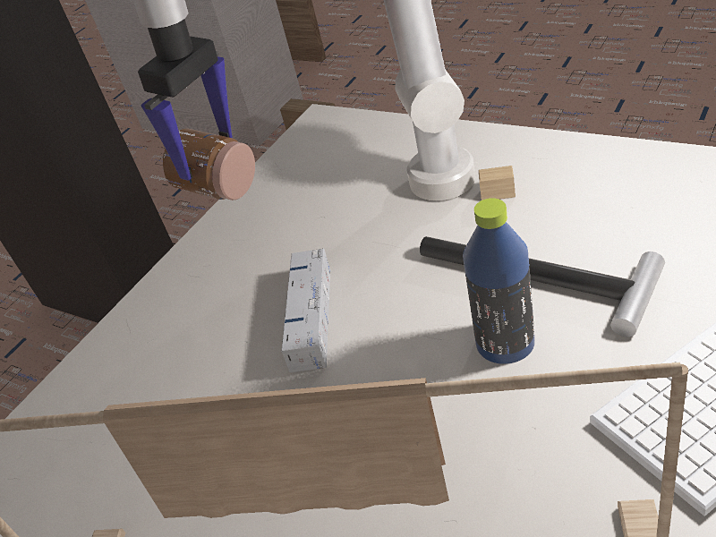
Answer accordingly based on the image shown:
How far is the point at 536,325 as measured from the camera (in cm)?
85.4

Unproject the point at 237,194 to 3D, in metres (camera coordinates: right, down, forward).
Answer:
(-0.152, -0.093, 0.977)

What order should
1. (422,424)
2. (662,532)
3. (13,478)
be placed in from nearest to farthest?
1. (422,424)
2. (662,532)
3. (13,478)

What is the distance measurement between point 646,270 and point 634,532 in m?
0.306

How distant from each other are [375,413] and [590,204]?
0.615m

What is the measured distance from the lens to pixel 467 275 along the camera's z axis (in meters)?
0.766

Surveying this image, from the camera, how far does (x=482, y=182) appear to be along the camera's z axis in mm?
1014

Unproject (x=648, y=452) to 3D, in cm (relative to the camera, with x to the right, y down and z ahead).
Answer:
(26.1, 16.5, 69.6)

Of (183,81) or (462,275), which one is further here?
(462,275)

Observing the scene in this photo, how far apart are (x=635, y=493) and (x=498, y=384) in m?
0.314

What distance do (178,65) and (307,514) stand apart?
0.499 metres

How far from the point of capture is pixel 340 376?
85.6 cm

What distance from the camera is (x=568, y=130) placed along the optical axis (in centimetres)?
268.8

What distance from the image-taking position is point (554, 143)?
110.1 cm

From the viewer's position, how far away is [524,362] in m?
0.818

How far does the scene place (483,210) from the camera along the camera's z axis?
2.376 ft

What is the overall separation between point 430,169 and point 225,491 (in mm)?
615

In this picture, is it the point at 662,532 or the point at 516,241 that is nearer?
the point at 662,532

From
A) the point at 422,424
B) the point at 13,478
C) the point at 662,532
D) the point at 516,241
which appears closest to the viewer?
the point at 422,424

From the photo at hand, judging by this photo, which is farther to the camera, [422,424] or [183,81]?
[183,81]

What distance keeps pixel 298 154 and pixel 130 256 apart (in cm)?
111.2

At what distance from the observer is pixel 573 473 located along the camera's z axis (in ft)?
2.331

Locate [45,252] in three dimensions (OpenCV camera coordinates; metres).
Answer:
(-0.913, -0.046, 2.264)
